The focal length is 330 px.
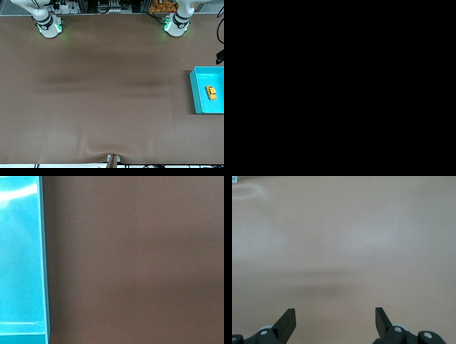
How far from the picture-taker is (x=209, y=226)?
59.8 cm

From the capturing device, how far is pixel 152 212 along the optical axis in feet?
1.928

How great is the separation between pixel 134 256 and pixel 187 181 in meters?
0.158

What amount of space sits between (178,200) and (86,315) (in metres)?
0.265

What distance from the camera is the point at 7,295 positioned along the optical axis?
23.33 inches

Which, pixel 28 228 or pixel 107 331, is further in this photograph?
pixel 107 331

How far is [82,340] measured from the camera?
2.015 feet

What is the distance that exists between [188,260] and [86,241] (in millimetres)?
187

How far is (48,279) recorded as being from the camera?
592mm

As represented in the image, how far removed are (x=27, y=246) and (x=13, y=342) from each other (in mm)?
176

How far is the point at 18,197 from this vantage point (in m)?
0.567

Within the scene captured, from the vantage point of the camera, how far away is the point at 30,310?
600mm

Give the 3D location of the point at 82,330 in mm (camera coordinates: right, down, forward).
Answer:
(-55, 133, 611)

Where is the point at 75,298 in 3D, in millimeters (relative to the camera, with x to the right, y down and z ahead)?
(-69, 71, 601)

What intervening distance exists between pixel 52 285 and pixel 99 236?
0.408ft

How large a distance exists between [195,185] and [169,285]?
7.18 inches

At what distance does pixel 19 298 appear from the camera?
0.595 m

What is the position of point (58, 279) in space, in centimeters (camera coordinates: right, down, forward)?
(-9.9, 3.6, 59.4)

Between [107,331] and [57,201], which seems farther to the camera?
[107,331]

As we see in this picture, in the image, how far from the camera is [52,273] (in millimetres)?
591
